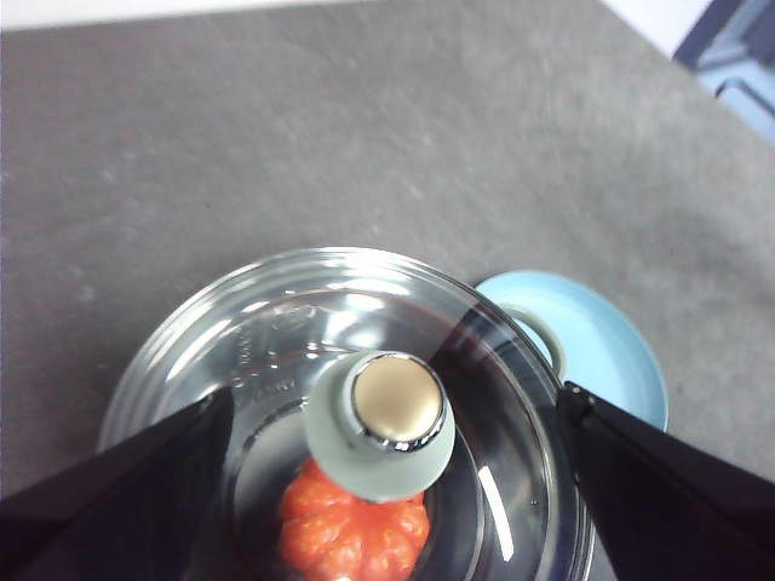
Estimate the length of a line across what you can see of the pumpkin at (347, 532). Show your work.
Physical size ≈ 7.2 cm
Edge pixels: (281, 511), (420, 555)
Size in the image = √((420 - 281)² + (555 - 511)²) = 146 px
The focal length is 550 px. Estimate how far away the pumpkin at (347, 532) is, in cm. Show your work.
Distance = focal length × physical size / size in the image = 550 × 7.2 / 146 = 27.1 cm
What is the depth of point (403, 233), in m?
0.545
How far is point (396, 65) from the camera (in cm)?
69.8
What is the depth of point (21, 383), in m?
0.377
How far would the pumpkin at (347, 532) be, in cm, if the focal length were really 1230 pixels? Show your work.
Distance = focal length × physical size / size in the image = 1230 × 7.2 / 146 = 60.7 cm
